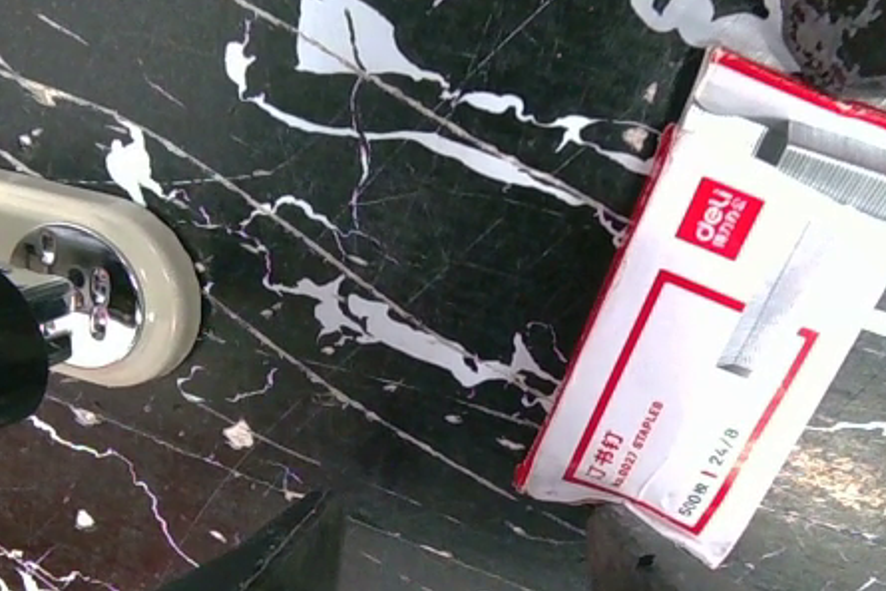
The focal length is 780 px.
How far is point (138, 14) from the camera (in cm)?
13.5
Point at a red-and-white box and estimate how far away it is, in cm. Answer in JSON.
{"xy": [654, 428], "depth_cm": 13.1}
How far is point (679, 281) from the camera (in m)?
0.12
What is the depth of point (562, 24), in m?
0.12
